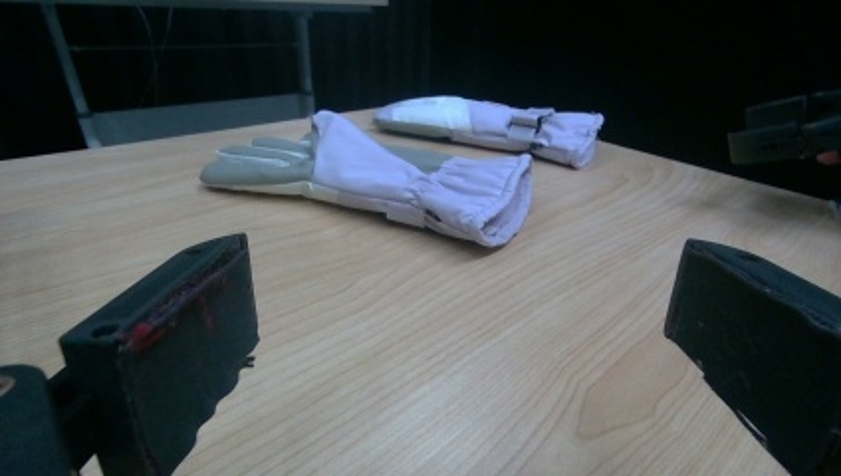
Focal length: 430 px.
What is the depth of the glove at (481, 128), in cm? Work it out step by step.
Physical span ≈ 23.3 cm
Edge pixels: (375, 116), (594, 141)
Span in pixels = √((594 − 375)² + (141 − 116)²) = 220 px
Distance from the camera = focal length × physical span ÷ span in pixels = 430 × 23.3 ÷ 220 = 45.5 cm
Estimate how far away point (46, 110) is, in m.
1.419
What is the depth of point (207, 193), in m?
0.331
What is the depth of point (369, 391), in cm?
16.8
